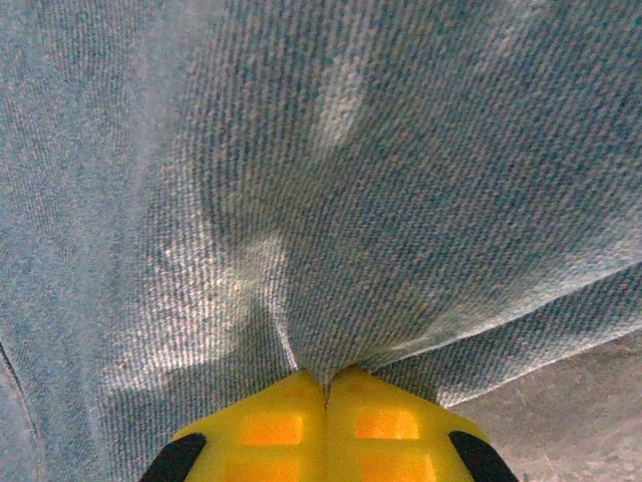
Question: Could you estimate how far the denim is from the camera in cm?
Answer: 7.6 centimeters

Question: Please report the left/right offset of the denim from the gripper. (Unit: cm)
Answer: left 1.4 centimeters

